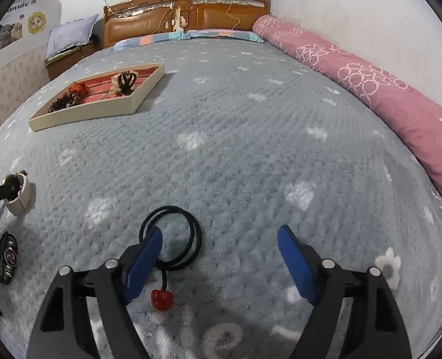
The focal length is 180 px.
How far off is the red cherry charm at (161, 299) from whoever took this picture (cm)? 9.0 cm from the camera.
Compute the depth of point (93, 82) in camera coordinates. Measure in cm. 39.6 cm, roughly.
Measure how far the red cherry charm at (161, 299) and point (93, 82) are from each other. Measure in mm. roughly 602 mm
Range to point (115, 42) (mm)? Close to 1223 mm.
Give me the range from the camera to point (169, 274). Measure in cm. Looks like 11.2 cm.
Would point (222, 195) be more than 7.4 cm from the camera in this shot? Yes.
